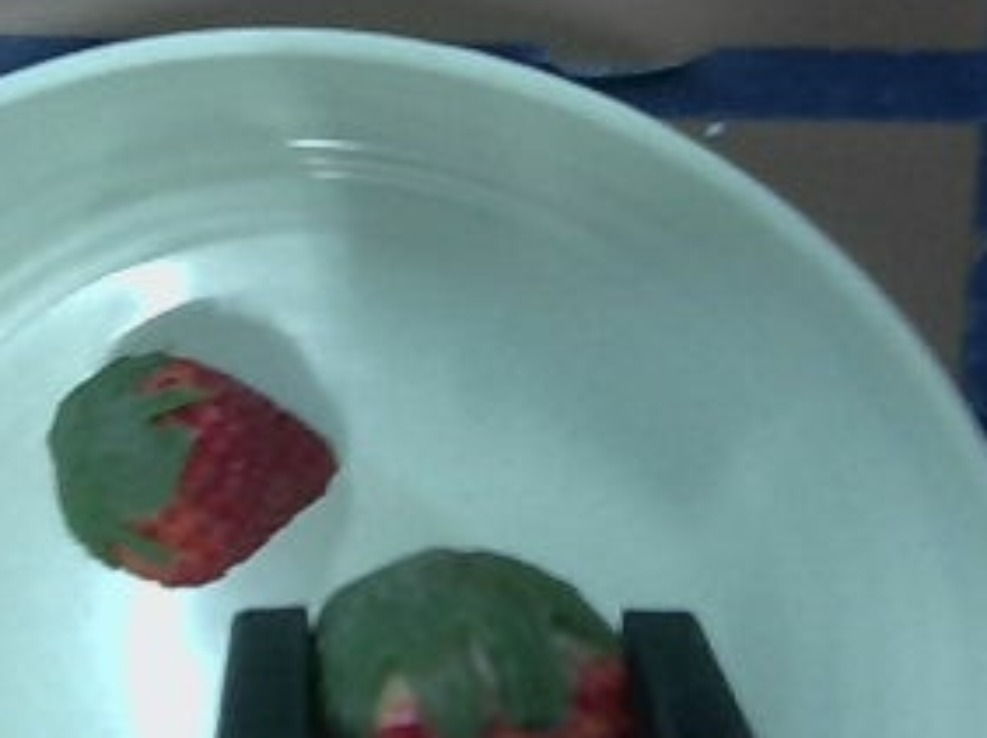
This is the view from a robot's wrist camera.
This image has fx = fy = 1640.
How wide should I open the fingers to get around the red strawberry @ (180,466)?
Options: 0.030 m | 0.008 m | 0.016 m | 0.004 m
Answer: 0.030 m
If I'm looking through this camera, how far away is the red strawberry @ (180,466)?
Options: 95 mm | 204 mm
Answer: 204 mm
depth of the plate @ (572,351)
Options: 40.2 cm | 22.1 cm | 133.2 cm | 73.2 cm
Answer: 22.1 cm
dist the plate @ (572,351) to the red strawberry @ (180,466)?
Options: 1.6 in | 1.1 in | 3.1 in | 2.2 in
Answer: 2.2 in
